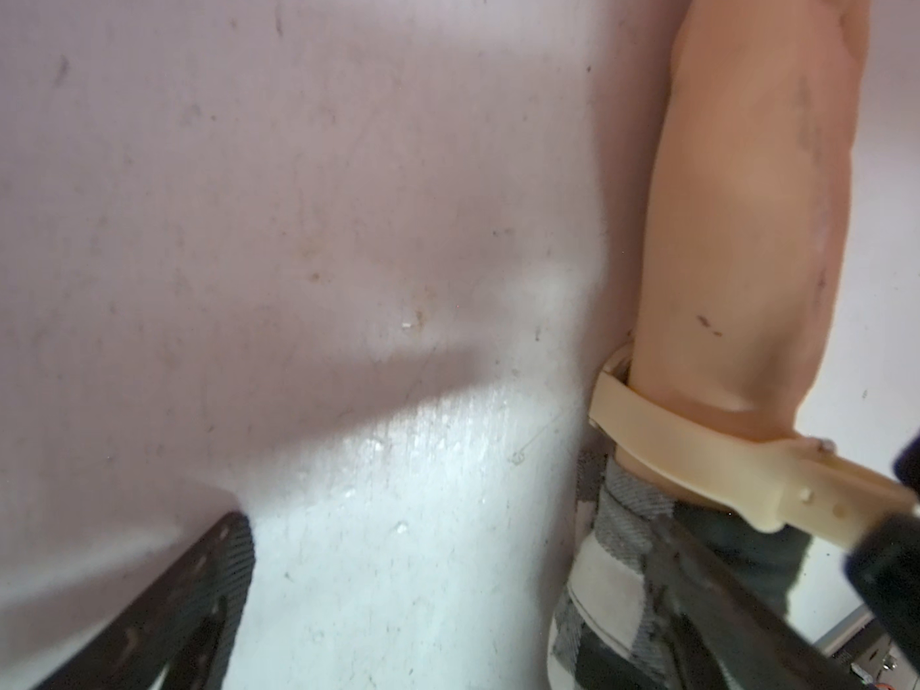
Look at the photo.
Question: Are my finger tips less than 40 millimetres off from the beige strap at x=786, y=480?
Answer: no

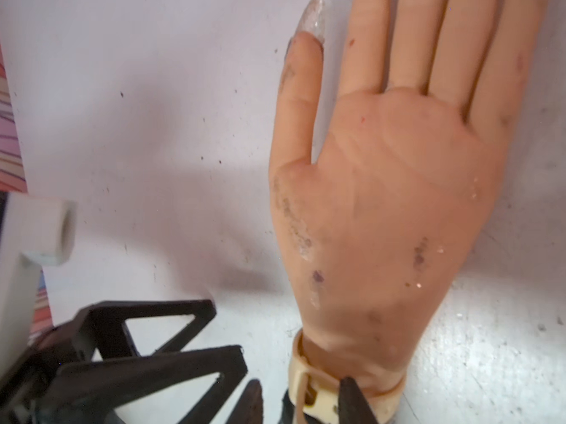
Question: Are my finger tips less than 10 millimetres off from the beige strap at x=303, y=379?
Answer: no

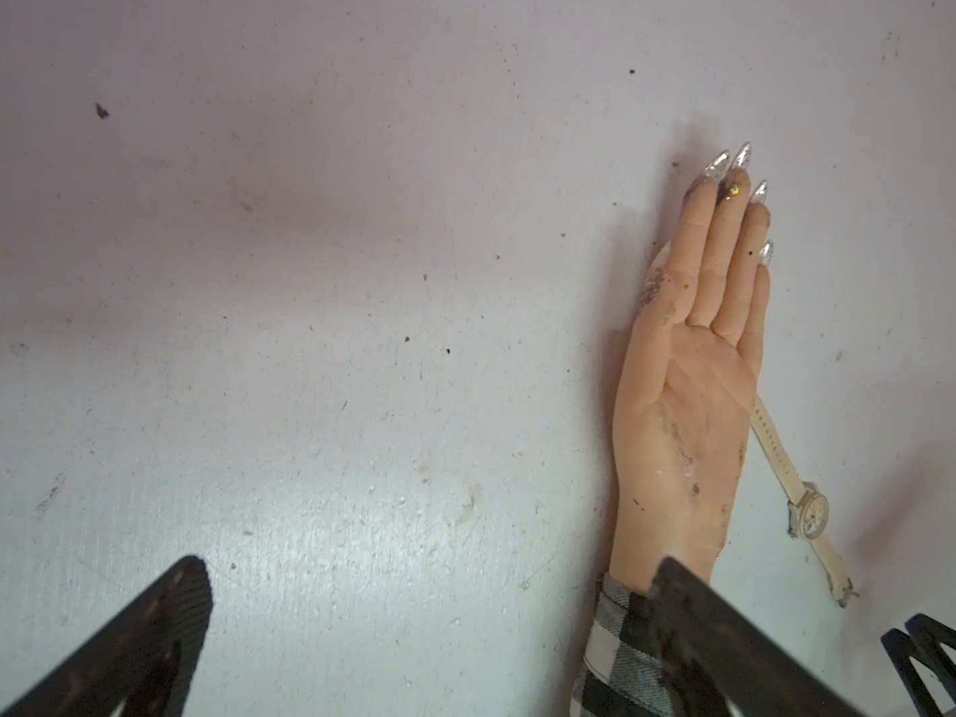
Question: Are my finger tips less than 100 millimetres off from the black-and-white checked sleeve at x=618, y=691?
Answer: no

